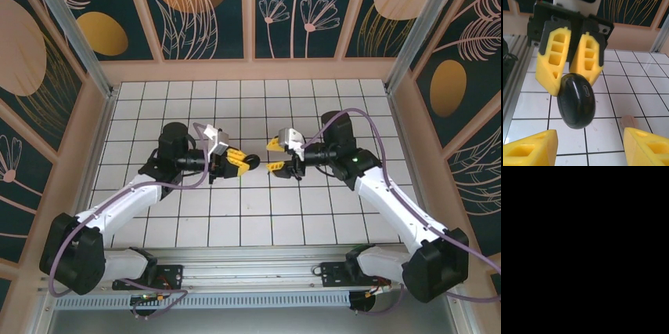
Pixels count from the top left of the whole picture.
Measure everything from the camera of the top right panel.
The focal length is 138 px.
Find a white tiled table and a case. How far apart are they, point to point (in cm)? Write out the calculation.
White tiled table: at (642, 101), depth ~ 48.9 cm
Case: at (577, 105), depth ~ 10.3 cm
Gap across the image ~ 21.1 cm
Depth gap = 48.9 - 10.3 = 38.6 cm
Total distance = sqrt(gap across the image**2 + depth gap**2) = sqrt(21.1**2 + 38.6**2) = 44.0 cm
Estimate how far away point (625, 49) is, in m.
0.81
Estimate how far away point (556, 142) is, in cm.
9.0
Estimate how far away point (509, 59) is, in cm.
53.2
